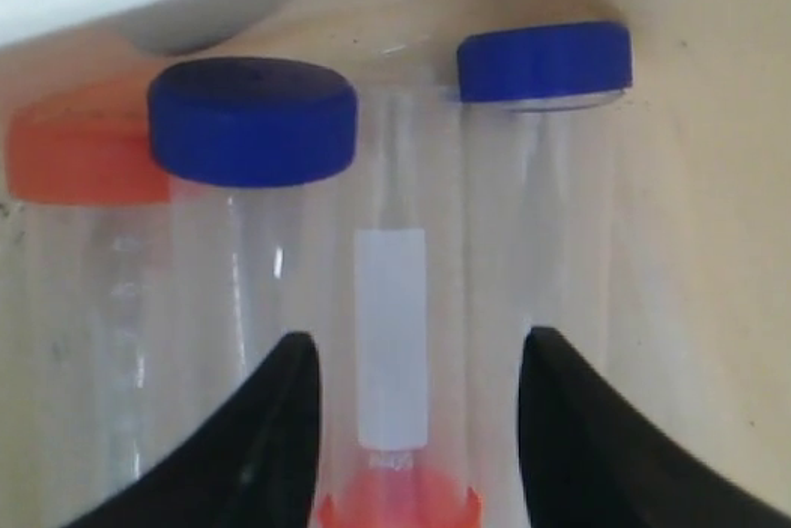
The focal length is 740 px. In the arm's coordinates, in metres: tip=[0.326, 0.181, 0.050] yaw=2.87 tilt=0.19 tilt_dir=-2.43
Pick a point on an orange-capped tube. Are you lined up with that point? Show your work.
Orange-capped tube: at (400, 513)
Where the gripper would land: (398, 298)
Error right in the picture ≈ -0.001 m
Error up in the picture ≈ -0.043 m
Picture right, in the arm's axes = (cos(yaw), sin(yaw)) = (cos(2.87), sin(2.87)) = (-0.963, 0.268)
Picture up, in the arm's axes = (-sin(yaw), cos(yaw)) = (-0.268, -0.963)
Move = error right × picture right + error up × picture up = -0.001 × (-0.963, 0.268) + (-0.043) × (-0.268, -0.963) = (0.012, 0.041) m
New position = tip + move = (0.326, 0.181) + (0.012, 0.041) = (0.338, 0.222) m
Distance to move = √(0.012² + 0.041²) = 0.043 m
Lined up (within 0.02 m)? 0.043 ≥ 0.02, so no
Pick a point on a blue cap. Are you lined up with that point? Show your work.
Blue cap: at (242, 121)
Where the gripper would land: (398, 298)
Error right in the picture ≈ -0.027 m
Error up in the picture ≈ 0.042 m
Picture right, in the arm's axes = (cos(yaw), sin(yaw)) = (cos(2.87), sin(2.87)) = (-0.963, 0.268)
Picture up, in the arm's axes = (-sin(yaw), cos(yaw)) = (-0.268, -0.963)
Move = error right × picture right + error up × picture up = -0.027 × (-0.963, 0.268) + 0.042 × (-0.268, -0.963) = (0.015, -0.048) m
New position = tip + move = (0.326, 0.181) + (0.015, -0.048) = (0.341, 0.133) m
Distance to move = √(0.015² + (-0.048)²) = 0.050 m
Lined up (within 0.02 m)? 0.050 ≥ 0.02, so no
